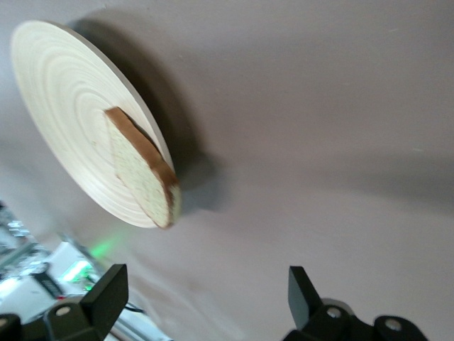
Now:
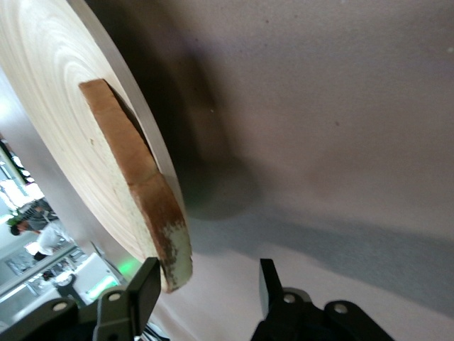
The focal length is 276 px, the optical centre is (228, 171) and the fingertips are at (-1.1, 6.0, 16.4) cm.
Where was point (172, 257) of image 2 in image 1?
[173, 203]
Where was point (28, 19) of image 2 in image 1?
[57, 65]
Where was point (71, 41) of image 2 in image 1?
[90, 81]
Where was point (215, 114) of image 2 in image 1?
[190, 130]
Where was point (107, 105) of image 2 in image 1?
[126, 124]
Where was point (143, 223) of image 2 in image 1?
[158, 186]
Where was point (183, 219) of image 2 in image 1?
[177, 183]
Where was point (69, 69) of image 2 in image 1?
[85, 96]
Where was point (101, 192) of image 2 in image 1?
[98, 180]
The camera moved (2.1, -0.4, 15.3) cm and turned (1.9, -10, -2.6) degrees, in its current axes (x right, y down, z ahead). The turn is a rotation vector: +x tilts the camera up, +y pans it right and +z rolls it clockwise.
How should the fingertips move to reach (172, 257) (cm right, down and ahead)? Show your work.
In image 1: (173, 203)
Lens distortion: small
Without the rotation = (173, 203) rotated by (-1.9, 10, 2.6) degrees = (220, 210)
Shift in x = 220 − 172 = 48 px
Pixels from centre = 220 − 228 = -8 px
Depth = (focal length × move right − pixels from centre × move ahead) ÷ shift = (276 × 2.1 − (-8) × 15.3) ÷ 48 = (579.6 − (-122.4)) ÷ 48 = 702 ÷ 48 = 14.6 cm
Right of the camera = (x − centre x) × depth ÷ focal length = (172 − 228) × 14.6 ÷ 276 = -3.0 cm
Down from the camera = (y − centre y) × depth ÷ focal length = (257 − 171) × 14.6 ÷ 276 = 4.5 cm
Offset = (right, down, depth) − fingertips = (-3.0, 4.5, 14.6) − (-1.1, 6.0, 16.4) = (-1.9, -1.5, -1.8) cm
Is that point where the fingertips would close? maybe
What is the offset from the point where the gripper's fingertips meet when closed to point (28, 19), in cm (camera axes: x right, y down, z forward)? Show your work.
In image 1: (57, 65)
Lens distortion: small
Without the rotation = (57, 65) rotated by (-1.9, 10, 2.6) degrees = (123, 78)
Shift in x = 123 − 28 = 95 px
Pixels from centre = 123 − 228 = -105 px
Depth = (focal length × move right − pixels from centre × move ahead) ÷ shift = (276 × 2.1 − (-105) × 15.3) ÷ 95 = (579.6 − (-1606.5)) ÷ 95 = 2186.1 ÷ 95 = 23.0 cm
Right of the camera ≈ -16.9 cm
Down from the camera ≈ -12.8 cm
Offset = (right, down, depth) − fingertips = (-16.9, -12.8, 23.0) − (-1.1, 6.0, 16.4) = (-15.8, -18.8, 6.6) cm
Is that point where the fingertips would close? no
